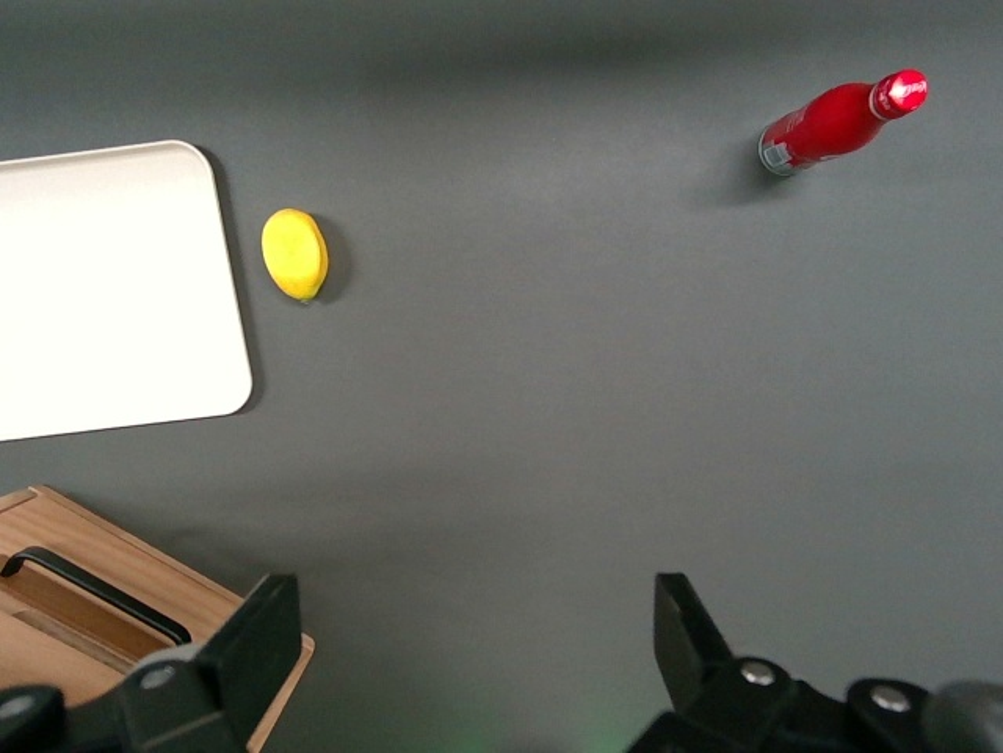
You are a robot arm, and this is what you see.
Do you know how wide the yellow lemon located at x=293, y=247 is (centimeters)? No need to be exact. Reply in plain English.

From the image, the width of the yellow lemon located at x=293, y=247 is estimated at 6 centimeters.

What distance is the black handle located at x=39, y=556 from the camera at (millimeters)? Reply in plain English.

Measured from the camera, the black handle located at x=39, y=556 is 517 millimeters away.

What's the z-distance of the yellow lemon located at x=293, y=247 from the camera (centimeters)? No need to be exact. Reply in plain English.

The yellow lemon located at x=293, y=247 has a depth from the camera of 56 centimeters.

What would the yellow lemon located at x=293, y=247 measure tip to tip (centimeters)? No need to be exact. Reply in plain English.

The span of the yellow lemon located at x=293, y=247 along its longest direction is 8 centimeters.

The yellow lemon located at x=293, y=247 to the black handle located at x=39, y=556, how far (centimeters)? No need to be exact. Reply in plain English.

The direct distance between the yellow lemon located at x=293, y=247 and the black handle located at x=39, y=556 works out to 35 centimeters.

